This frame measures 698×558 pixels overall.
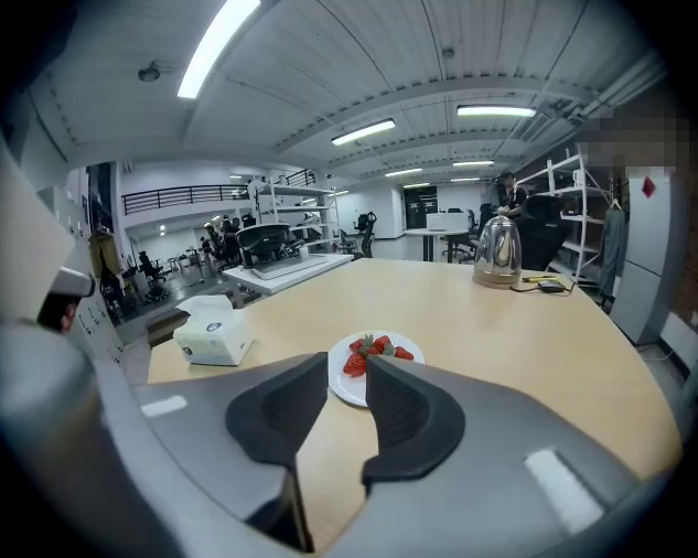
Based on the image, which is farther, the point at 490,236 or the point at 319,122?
the point at 319,122

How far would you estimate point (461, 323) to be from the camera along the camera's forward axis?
305mm

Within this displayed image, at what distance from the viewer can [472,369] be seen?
0.654ft

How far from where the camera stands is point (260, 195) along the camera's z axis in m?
2.94

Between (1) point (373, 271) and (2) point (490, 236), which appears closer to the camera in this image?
(2) point (490, 236)

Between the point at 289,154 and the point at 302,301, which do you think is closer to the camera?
the point at 302,301

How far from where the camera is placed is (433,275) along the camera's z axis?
0.58 m

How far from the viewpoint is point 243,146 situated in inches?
91.74

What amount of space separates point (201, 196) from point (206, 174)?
845mm

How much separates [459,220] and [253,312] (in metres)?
2.54

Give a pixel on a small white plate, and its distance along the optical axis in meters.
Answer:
(342, 390), 0.199 meters

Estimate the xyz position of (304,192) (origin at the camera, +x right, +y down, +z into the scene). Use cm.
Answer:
(-102.2, -199.7, 349.8)

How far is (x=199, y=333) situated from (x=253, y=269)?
2.413ft

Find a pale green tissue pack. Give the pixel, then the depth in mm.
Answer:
[213, 334], 231 mm

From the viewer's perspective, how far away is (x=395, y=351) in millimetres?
225

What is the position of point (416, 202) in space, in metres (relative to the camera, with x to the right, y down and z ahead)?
(2.056, -2.327, 4.578)

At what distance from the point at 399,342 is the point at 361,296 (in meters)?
0.24

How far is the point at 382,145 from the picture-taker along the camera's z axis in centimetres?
336.5

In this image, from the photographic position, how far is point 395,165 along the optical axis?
14.625ft

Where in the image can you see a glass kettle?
(496, 251)
